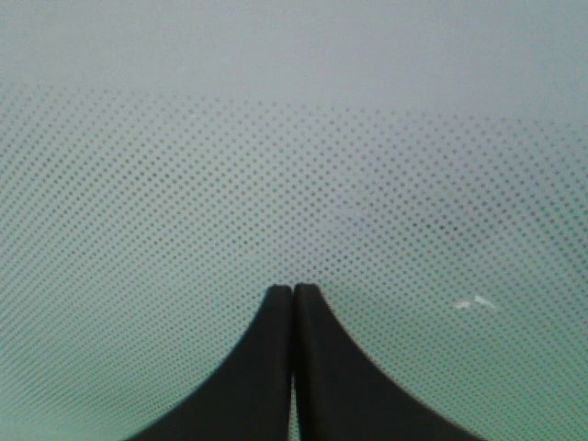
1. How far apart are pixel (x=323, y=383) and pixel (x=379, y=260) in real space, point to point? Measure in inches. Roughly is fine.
around 3 inches
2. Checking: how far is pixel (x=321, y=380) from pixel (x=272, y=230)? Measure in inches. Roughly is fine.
around 3 inches
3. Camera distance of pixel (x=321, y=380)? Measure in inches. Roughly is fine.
around 3 inches
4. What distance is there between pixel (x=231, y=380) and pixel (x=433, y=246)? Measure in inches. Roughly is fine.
around 3 inches
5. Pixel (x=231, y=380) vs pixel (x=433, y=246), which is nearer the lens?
pixel (x=231, y=380)
